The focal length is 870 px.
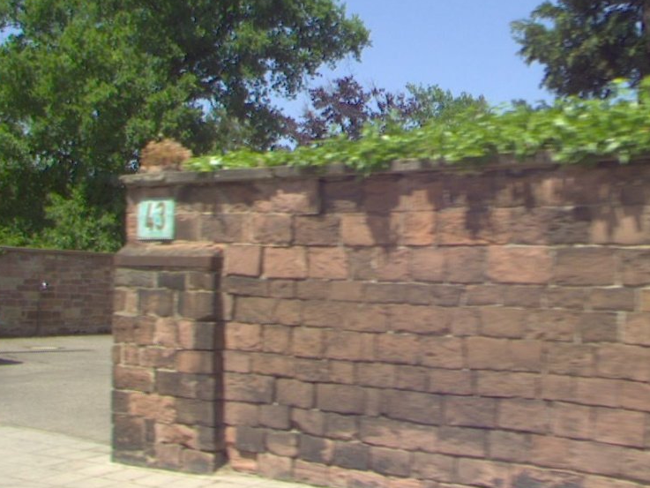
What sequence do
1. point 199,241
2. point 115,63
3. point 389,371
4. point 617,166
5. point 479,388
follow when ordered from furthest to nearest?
point 115,63
point 199,241
point 389,371
point 479,388
point 617,166

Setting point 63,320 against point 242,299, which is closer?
point 242,299

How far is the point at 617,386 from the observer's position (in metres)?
4.42

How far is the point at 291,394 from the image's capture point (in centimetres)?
584

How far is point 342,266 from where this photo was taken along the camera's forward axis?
5.61 m

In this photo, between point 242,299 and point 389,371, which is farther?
point 242,299

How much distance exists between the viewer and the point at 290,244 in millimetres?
5854

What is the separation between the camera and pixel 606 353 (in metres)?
4.47

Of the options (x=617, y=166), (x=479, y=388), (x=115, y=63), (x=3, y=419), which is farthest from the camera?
(x=115, y=63)

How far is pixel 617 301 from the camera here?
445 cm

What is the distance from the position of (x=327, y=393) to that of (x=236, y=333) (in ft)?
2.83

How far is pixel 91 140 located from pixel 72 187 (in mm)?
2298

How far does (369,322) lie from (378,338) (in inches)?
4.7

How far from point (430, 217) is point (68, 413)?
17.5 ft

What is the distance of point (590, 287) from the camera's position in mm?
4558

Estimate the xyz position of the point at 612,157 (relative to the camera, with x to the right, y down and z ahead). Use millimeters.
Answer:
(1533, -443, 4475)

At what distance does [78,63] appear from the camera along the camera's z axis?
2940 centimetres

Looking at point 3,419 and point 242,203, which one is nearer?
point 242,203

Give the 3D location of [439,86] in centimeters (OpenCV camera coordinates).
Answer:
(873, -1143, 6475)

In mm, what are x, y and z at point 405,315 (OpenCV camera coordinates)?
(501, 422, 5308)

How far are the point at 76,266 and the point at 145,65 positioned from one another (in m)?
17.0

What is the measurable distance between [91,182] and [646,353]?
2811 cm

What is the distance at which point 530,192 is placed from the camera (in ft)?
15.7
